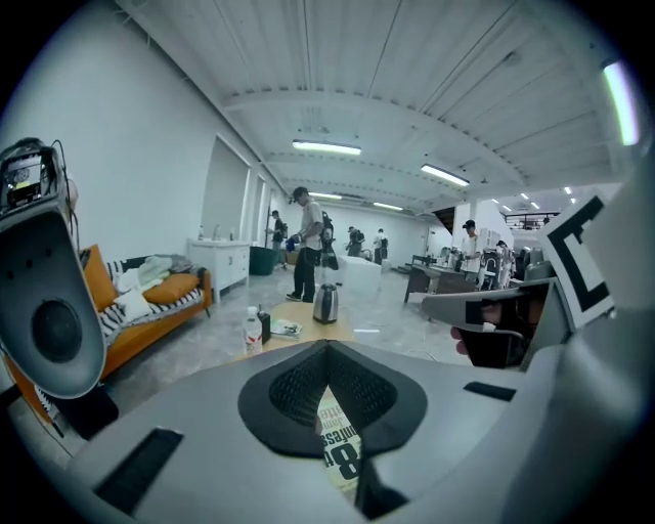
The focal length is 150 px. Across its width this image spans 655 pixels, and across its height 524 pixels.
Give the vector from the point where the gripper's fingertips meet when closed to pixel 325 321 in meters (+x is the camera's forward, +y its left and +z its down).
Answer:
(0.750, -0.010, 0.278)

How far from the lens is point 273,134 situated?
234.2cm

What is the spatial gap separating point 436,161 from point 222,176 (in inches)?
157.43

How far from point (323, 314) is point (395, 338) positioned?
3.647 ft

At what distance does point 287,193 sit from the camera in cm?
504.5

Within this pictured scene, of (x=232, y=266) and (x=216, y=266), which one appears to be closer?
(x=216, y=266)

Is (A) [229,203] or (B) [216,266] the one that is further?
(A) [229,203]

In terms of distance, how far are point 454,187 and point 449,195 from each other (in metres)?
0.50

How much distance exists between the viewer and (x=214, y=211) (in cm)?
218.0

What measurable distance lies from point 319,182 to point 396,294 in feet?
13.21

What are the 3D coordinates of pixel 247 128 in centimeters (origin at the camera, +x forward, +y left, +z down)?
(205.8, 134.2, -241.8)

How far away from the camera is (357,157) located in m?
2.92

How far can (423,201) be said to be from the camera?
4523 mm

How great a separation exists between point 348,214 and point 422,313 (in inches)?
151.50

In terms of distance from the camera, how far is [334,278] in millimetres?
3803

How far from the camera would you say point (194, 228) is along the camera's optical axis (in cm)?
176.5

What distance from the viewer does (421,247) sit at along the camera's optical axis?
502.9cm

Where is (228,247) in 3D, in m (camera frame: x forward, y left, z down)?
(1.965, 1.312, -0.241)

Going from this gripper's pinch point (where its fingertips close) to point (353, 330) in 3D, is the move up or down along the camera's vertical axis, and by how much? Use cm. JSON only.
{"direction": "down", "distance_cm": 66.5}

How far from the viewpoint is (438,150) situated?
78.81 inches

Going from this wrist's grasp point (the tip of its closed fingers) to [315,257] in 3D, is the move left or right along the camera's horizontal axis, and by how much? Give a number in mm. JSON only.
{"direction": "left", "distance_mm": 96}

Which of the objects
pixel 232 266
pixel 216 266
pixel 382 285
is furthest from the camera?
pixel 382 285

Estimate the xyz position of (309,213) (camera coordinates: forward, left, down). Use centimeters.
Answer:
(176.2, 15.6, -59.9)

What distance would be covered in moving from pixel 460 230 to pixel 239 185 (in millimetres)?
5754

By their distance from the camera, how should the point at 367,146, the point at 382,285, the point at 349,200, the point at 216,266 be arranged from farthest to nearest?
the point at 349,200, the point at 382,285, the point at 367,146, the point at 216,266

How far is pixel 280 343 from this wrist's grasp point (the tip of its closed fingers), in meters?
0.65

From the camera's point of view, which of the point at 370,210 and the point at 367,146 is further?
the point at 370,210
